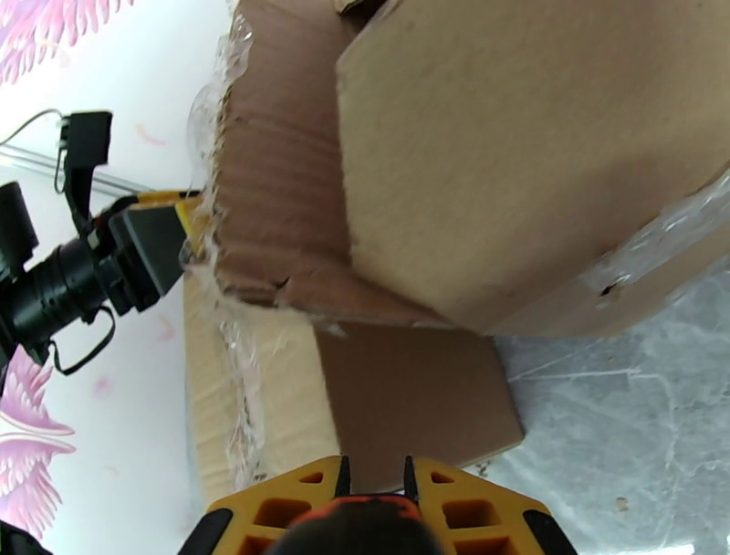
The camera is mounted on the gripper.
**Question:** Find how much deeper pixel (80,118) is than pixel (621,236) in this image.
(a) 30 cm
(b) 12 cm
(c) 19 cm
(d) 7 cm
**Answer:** (b)

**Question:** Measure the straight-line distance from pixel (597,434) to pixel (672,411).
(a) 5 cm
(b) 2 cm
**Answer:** (a)

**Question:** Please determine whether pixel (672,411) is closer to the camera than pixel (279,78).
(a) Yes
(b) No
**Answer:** (b)

